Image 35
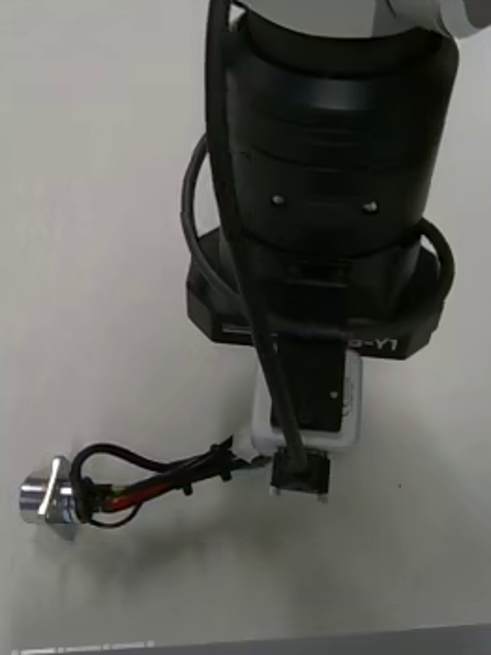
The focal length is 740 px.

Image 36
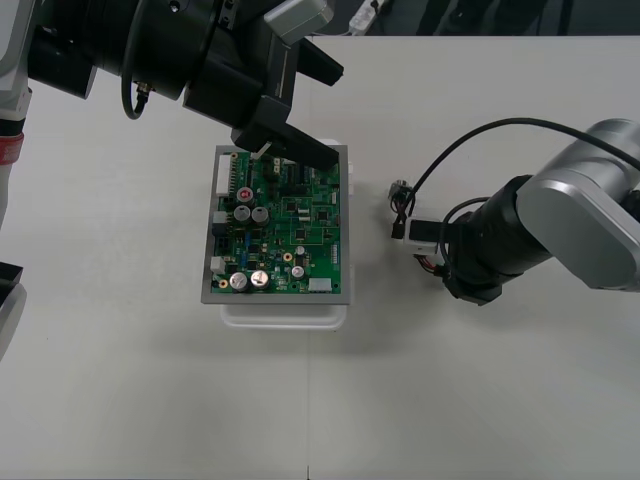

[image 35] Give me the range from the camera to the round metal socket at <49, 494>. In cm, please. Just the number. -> 37.5
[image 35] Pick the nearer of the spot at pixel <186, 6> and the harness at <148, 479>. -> harness at <148, 479>
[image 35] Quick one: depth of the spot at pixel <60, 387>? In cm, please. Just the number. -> 41.5
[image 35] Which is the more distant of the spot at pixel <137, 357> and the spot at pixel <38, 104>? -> spot at pixel <38, 104>
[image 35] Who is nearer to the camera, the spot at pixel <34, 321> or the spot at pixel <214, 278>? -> spot at pixel <214, 278>
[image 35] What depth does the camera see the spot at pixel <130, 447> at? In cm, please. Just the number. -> 40.4
